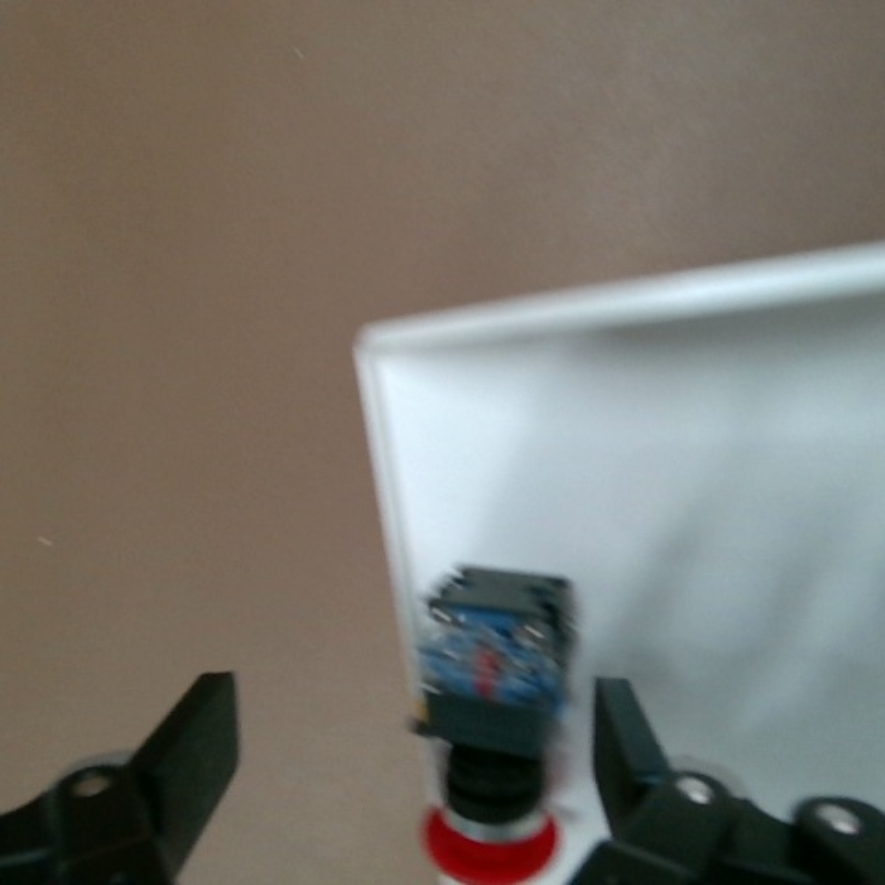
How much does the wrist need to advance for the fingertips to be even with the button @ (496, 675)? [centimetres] approx. 1.9 cm
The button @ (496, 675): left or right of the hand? right
